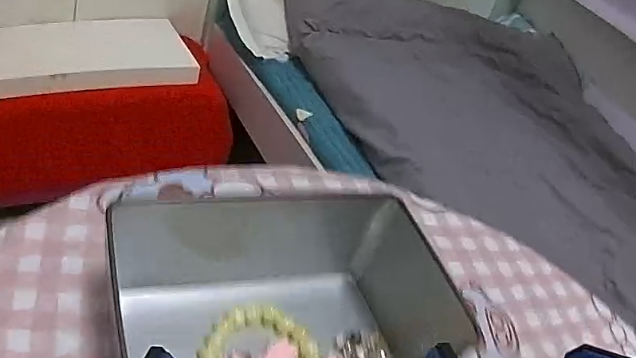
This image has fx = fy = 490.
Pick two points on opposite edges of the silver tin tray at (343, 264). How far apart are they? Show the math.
Physical span ≈ 15.9 cm
Edge pixels: (117, 310), (443, 269)
Span in the image = sqrt((443 - 117)^2 + (310 - 269)^2) = 329 px
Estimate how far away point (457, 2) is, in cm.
163.6
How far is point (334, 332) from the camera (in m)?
0.257
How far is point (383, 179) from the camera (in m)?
0.864
